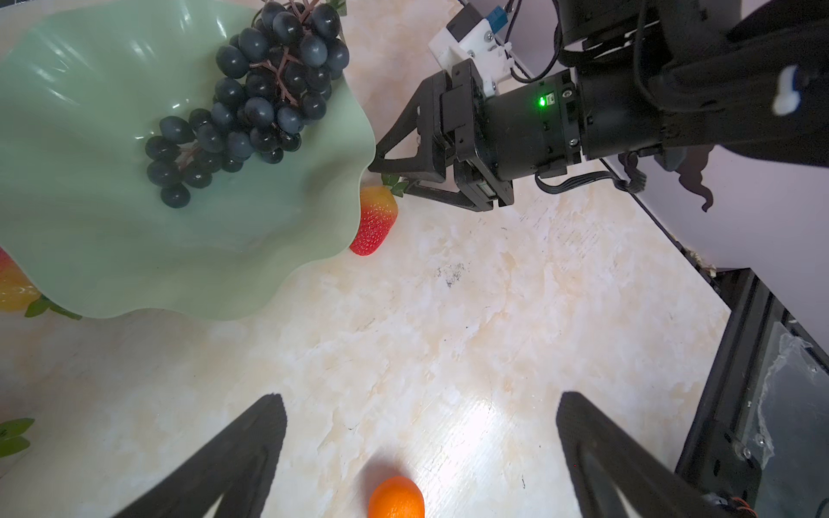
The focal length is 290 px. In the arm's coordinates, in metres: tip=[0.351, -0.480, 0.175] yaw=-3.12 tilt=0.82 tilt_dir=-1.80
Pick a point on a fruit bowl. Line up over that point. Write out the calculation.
Fruit bowl: at (112, 251)
Going straight down, the gripper lands at: (366, 375)
Offset right in the picture ≈ -0.166 m
Offset up in the picture ≈ 0.075 m
Picture right, in the arm's axes = (cos(yaw), sin(yaw)) = (cos(-3.12), sin(-3.12)) = (-1.000, -0.022)
Picture up, in the arm's axes = (-sin(yaw), cos(yaw)) = (0.022, -1.000)
Move = offset right × picture right + offset up × picture up = -0.166 × (-1.000, -0.022) + 0.075 × (0.022, -1.000) = (0.168, -0.071) m
New position = tip + move = (0.351, -0.480) + (0.168, -0.071) = (0.519, -0.551) m
Distance to move = √(0.168² + (-0.071)²) = 0.182 m
Lined up before the move (within 0.02 m)? 0.182 ≥ 0.02, so no
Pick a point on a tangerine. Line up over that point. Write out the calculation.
Tangerine: at (396, 497)
Going straight down, the gripper lands at: (366, 375)
Offset right in the picture ≈ 0.021 m
Offset up in the picture ≈ -0.071 m
Picture right, in the arm's axes = (cos(yaw), sin(yaw)) = (cos(-3.12), sin(-3.12)) = (-1.000, -0.022)
Picture up, in the arm's axes = (-sin(yaw), cos(yaw)) = (0.022, -1.000)
Move = offset right × picture right + offset up × picture up = 0.021 × (-1.000, -0.022) + (-0.071) × (0.022, -1.000) = (-0.023, 0.071) m
New position = tip + move = (0.351, -0.480) + (-0.023, 0.071) = (0.328, -0.409) m
Distance to move = √((-0.023)² + 0.071²) = 0.075 m
Lined up before the move (within 0.02 m)? 0.075 ≥ 0.02, so no
